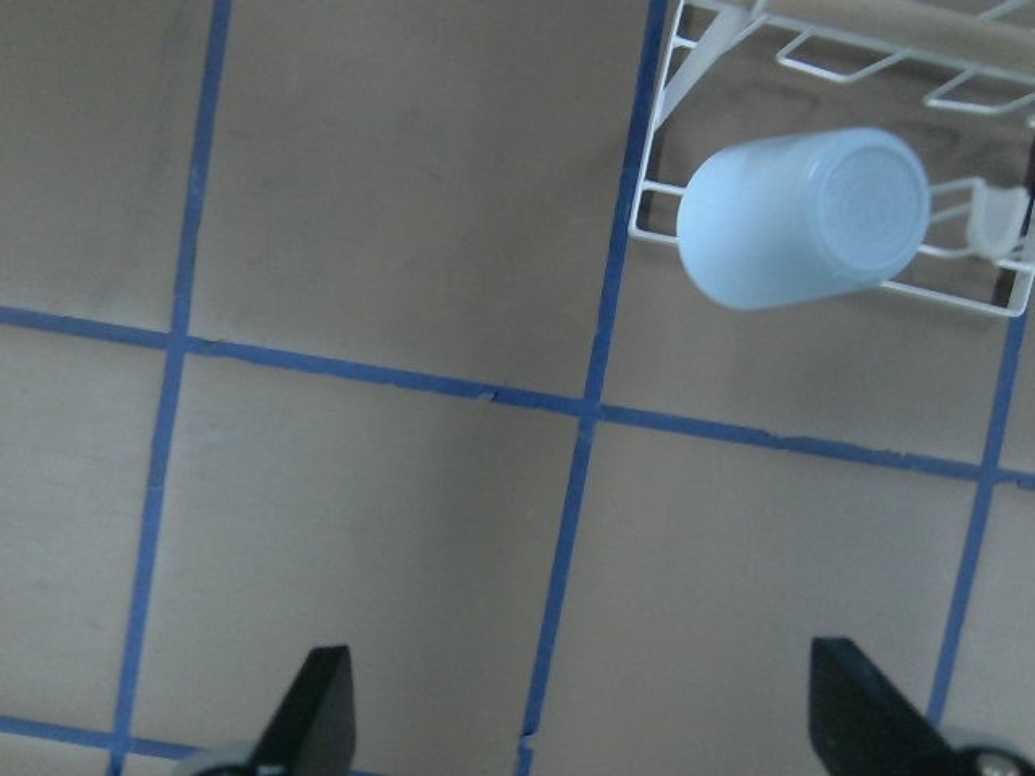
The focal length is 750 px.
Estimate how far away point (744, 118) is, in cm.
42.3
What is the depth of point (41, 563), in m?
0.436
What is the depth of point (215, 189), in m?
0.420
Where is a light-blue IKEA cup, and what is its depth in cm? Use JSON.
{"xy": [788, 219], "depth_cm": 27.6}
